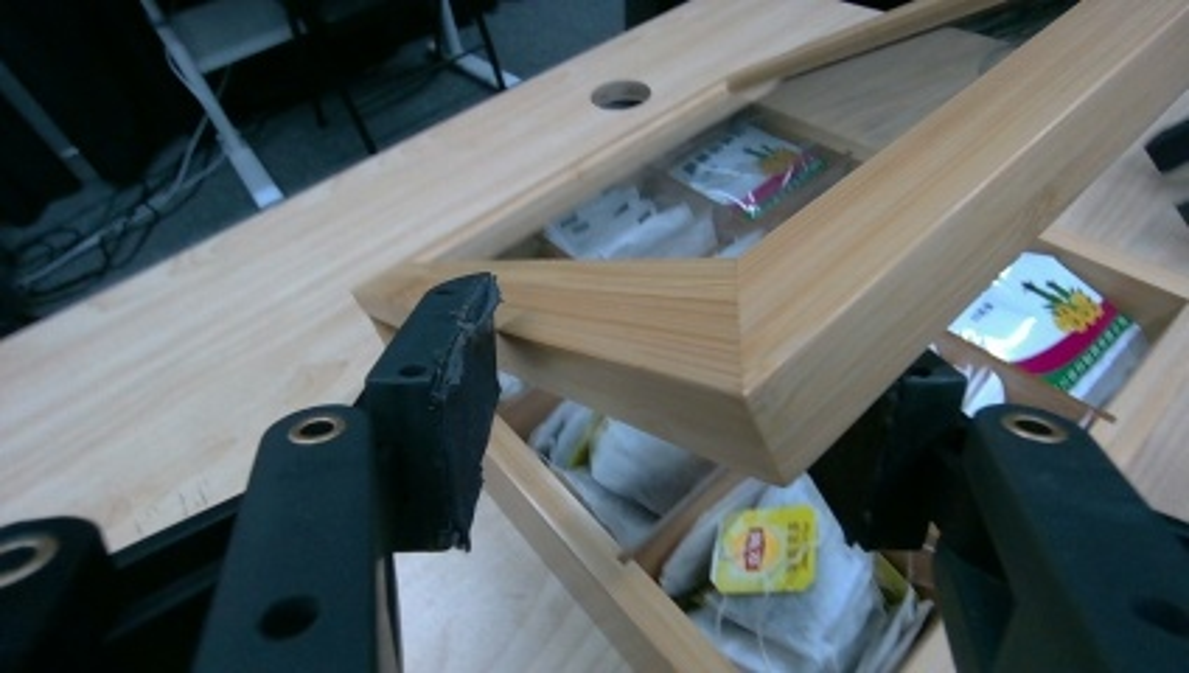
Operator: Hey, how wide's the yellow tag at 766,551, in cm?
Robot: 3.0 centimetres
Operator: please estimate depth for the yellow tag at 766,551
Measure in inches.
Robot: 7.1 inches
